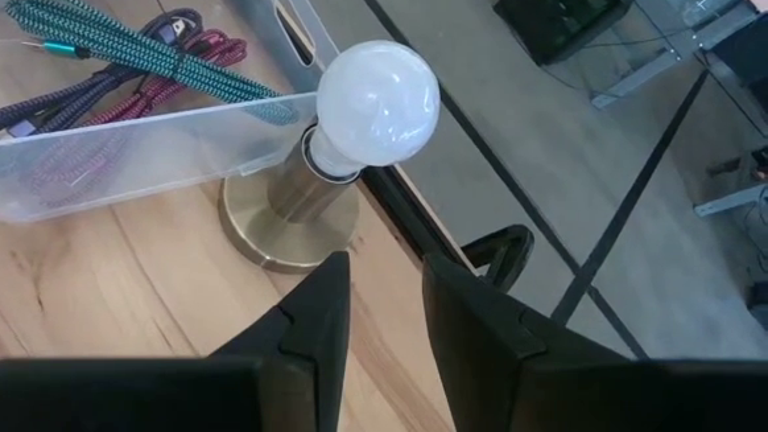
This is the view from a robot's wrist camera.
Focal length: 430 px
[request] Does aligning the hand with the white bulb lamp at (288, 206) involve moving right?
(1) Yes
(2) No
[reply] 2
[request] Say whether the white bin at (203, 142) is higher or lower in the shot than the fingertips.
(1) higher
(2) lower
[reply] 1
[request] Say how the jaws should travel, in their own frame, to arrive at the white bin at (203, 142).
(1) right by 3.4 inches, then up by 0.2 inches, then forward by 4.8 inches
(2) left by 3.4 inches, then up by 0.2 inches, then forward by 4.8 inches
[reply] 2
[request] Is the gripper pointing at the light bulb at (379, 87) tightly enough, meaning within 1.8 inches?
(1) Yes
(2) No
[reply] 1
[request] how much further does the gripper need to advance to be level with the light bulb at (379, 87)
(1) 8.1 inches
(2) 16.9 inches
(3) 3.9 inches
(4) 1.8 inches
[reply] 3
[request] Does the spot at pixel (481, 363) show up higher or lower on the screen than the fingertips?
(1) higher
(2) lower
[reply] 2
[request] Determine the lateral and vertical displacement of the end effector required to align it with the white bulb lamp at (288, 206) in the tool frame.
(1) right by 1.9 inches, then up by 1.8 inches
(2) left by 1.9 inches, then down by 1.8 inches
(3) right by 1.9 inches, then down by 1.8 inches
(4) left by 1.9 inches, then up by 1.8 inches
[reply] 2
